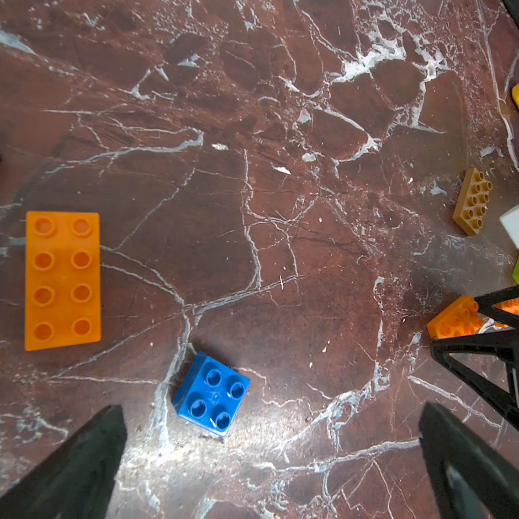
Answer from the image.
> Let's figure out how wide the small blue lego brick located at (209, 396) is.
Best guess: 34 millimetres.
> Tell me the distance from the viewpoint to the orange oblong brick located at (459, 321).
I'd say 289 millimetres.
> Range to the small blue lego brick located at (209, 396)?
172 millimetres, roughly.
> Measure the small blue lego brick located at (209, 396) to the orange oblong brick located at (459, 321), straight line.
My estimate is 243 millimetres.
